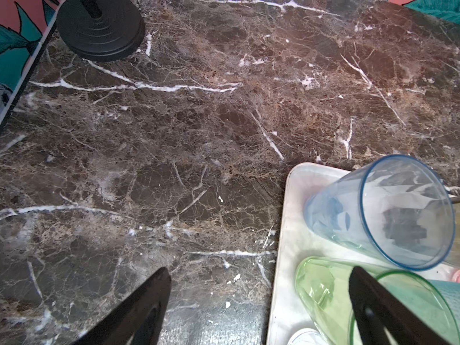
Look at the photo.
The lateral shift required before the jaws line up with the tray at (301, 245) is 5.8 centimeters right.
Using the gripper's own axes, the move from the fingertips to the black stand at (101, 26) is 22.6 centimeters left, 13.1 centimeters up and 27.2 centimeters forward.
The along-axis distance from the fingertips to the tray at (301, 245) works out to 13.0 centimeters.
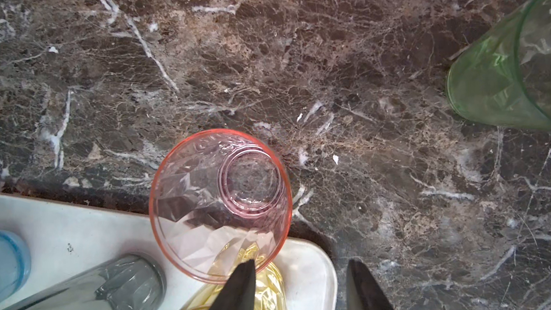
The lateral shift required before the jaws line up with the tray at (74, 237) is 21.4 centimeters left.
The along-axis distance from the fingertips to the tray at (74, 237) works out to 10.4 centimeters.
